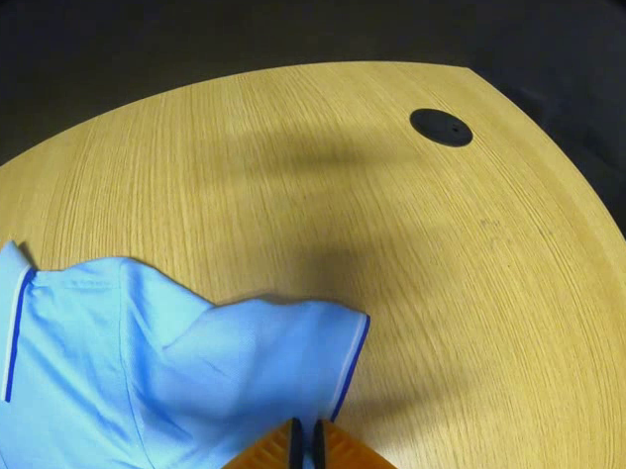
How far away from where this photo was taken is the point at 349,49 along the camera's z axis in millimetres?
288

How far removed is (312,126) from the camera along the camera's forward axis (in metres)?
0.229

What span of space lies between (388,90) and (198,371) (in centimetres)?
29.3

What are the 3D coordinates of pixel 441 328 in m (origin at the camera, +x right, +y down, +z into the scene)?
(0.065, 0.051, 0.143)

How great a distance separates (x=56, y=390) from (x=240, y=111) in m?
0.264

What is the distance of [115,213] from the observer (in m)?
0.186

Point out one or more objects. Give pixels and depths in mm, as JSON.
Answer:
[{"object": "light blue polo shirt", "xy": [84, 390], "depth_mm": 122}, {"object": "wooden table", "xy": [461, 301], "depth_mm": 151}]

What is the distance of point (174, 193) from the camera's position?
0.193 metres

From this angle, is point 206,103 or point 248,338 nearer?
point 248,338

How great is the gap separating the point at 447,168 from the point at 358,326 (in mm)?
142

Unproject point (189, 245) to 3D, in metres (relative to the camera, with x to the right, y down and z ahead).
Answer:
(-0.069, 0.005, 0.170)

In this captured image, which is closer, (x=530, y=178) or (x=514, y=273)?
(x=514, y=273)

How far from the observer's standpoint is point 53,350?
0.435ft

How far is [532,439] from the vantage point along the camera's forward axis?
10.4 cm

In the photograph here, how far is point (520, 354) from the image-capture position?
133 mm

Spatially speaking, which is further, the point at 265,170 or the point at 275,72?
the point at 275,72

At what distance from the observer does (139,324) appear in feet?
0.473

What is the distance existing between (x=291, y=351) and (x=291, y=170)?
126 millimetres
